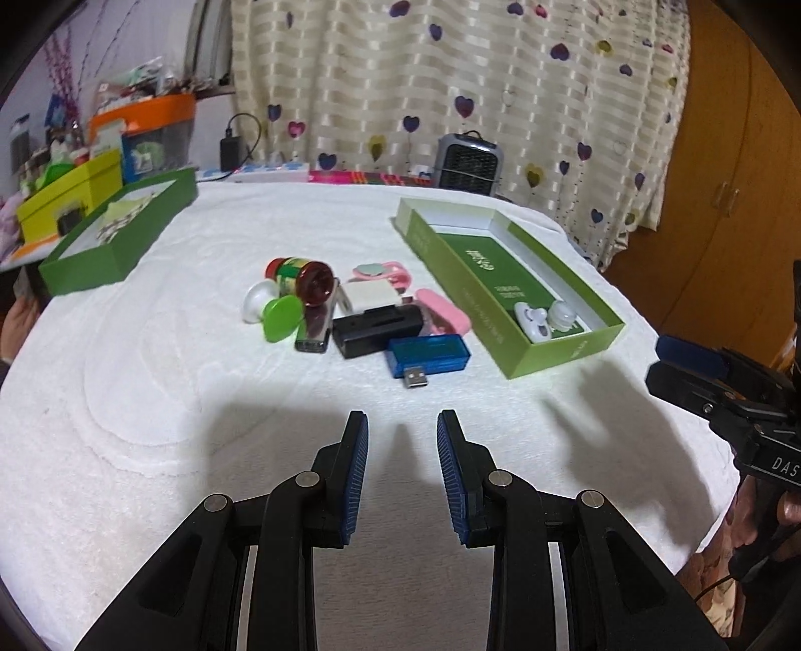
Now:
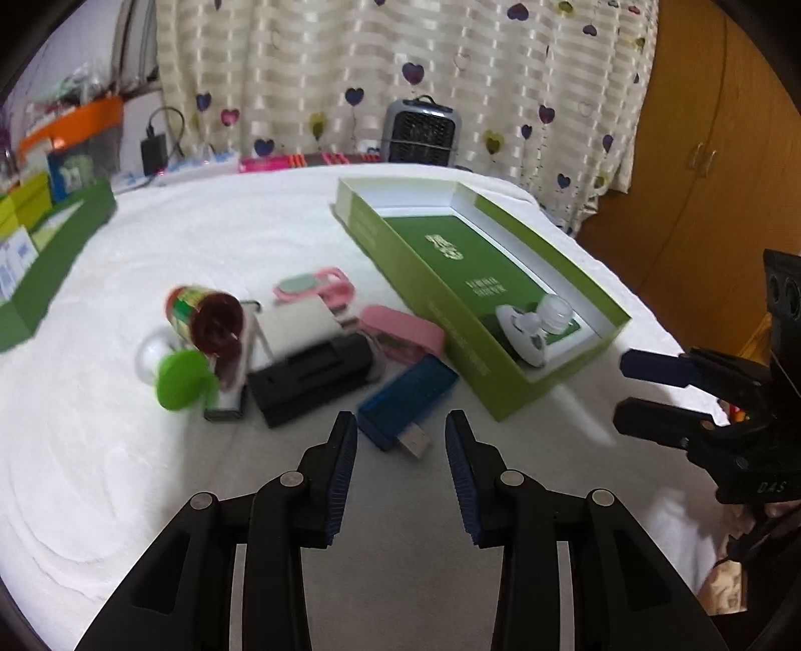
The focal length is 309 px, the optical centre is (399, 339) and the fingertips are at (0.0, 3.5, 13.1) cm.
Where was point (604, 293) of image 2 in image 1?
[606, 306]
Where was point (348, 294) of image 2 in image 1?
[406, 282]
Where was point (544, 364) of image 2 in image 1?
[547, 345]
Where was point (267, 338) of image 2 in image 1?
[349, 299]
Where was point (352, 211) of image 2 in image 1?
[410, 224]
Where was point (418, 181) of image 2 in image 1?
[463, 206]
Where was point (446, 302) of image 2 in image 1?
[478, 294]
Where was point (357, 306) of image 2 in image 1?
[412, 291]
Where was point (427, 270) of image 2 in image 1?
[467, 272]
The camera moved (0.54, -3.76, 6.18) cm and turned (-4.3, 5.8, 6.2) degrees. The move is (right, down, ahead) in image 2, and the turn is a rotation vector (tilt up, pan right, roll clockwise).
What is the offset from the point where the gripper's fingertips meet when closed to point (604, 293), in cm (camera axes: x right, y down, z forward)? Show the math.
Match in image 1: (606, 306)
Lens distortion: too large to triangulate
Depth by eye: about 20.8 cm
Right of the camera: about 16.5 cm
Down from the camera: about -3.8 cm
From the fingertips = (right, down, depth) - fingertips = (16.5, -3.8, 20.8) - (0.0, 3.5, 13.1) = (16.5, -7.3, 7.7) cm
Between the fingers? no
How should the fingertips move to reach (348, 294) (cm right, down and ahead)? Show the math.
Match in image 1: (406, 282)
Lens distortion: small
Corrected for the turn = (406, 282) rotated by (4.3, -5.8, -6.2) degrees = (367, 259)
Shift in y = 259 - 294 = -35 px
Pixels from centre = 259 - 339 = -80 px
Depth = (focal length * move down - pixels from centre * move ahead) / shift = (309 * (-3.76) - (-80) * 6.18) / (-35) = (-1161.84 - (-494.4)) / (-35) = -667.44 / (-35) = 19.1 cm
Right of the camera = (x - centre x) * depth / focal length = (348 - 399) * 19.1 / 309 = -3.2 cm
Down from the camera = (y - centre y) * depth / focal length = (294 - 339) * 19.1 / 309 = -2.8 cm
From the fingertips = (right, down, depth) - fingertips = (-3.2, -2.8, 19.1) - (0.0, 3.5, 13.1) = (-3.2, -6.3, 6.0) cm
Between the fingers? no
